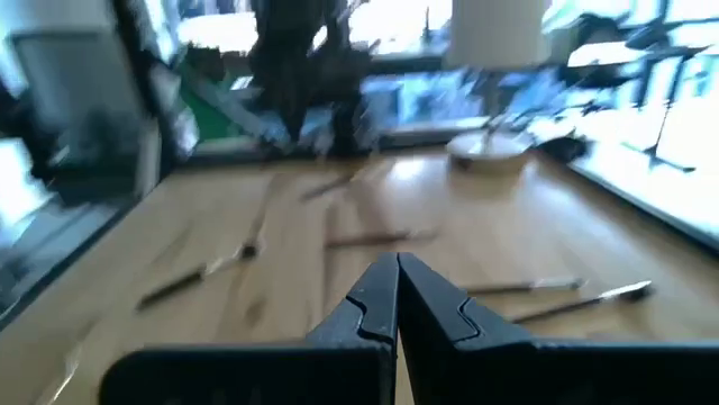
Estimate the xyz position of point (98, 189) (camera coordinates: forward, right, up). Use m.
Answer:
(0.690, -0.512, 0.027)

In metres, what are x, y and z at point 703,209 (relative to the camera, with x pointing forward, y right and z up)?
(0.452, 0.426, -0.008)

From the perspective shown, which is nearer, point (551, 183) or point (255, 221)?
point (255, 221)

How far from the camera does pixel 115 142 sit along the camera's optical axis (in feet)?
2.508

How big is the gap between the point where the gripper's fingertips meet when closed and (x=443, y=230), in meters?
0.373

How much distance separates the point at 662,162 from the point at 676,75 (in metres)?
0.627

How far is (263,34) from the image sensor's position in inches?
13.37

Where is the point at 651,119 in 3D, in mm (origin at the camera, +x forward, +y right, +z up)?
(3289, 2616, 765)

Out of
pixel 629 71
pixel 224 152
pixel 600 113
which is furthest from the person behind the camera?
pixel 600 113

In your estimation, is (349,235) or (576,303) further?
(349,235)

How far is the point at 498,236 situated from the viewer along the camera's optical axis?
448 millimetres

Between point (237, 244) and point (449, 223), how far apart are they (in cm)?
28.1

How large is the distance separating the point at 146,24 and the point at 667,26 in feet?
10.373

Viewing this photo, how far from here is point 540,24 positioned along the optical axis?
1.739ft

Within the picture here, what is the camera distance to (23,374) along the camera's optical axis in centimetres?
30.7

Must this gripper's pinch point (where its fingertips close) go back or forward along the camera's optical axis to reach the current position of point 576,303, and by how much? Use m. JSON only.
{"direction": "forward", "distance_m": 0.227}

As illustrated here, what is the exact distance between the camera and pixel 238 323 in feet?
1.129

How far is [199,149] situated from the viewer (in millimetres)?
800

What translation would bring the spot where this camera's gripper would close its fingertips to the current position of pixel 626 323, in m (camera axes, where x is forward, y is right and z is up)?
(0.203, 0.216, -0.086)

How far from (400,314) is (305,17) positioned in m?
0.309

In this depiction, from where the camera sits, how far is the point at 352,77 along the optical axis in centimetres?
40.7

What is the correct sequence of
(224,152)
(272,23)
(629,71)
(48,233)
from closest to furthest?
(272,23) < (48,233) < (224,152) < (629,71)

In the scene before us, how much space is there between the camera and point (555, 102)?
3064 millimetres

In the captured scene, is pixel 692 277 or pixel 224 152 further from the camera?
pixel 224 152

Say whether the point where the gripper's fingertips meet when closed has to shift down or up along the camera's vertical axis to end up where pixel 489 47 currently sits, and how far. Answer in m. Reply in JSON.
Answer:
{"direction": "up", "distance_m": 0.249}

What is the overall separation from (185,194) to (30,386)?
1.249 ft

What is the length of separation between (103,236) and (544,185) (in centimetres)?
66.4
